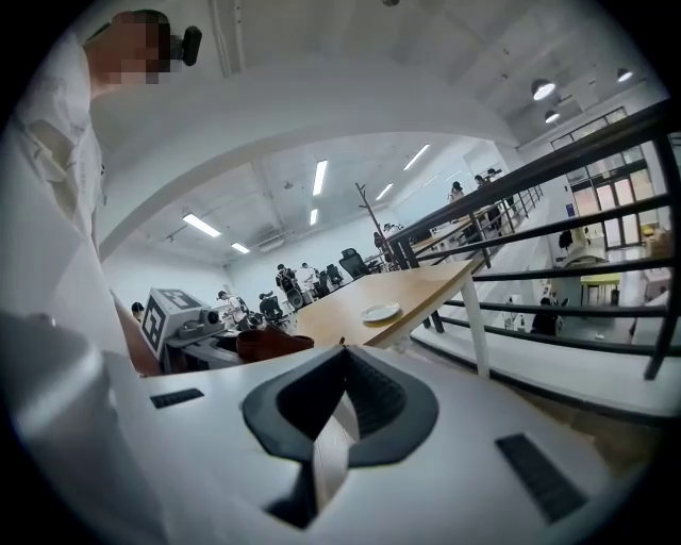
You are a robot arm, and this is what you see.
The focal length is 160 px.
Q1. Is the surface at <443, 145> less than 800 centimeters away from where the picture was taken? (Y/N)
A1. Y

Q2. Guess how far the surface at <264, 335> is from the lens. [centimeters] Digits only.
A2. 14.9

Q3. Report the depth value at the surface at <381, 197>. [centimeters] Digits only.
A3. 553.3

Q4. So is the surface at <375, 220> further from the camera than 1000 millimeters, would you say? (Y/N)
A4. Y

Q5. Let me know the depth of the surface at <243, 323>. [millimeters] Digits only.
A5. 3361

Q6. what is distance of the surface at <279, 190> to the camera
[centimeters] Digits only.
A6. 364.3

